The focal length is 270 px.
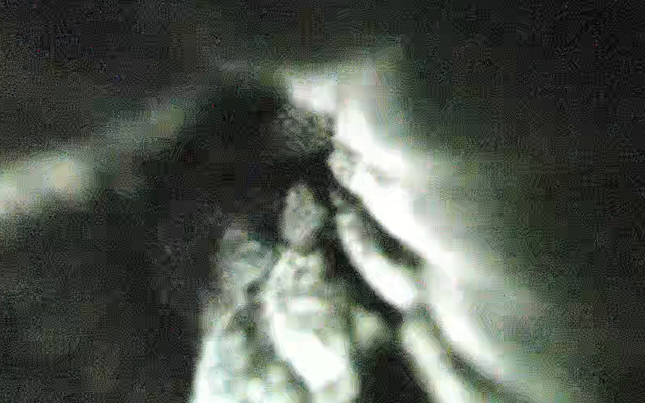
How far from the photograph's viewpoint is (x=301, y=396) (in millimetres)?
100

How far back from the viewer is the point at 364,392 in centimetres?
6.9

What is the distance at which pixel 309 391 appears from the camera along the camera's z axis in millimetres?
94

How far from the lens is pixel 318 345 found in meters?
0.090
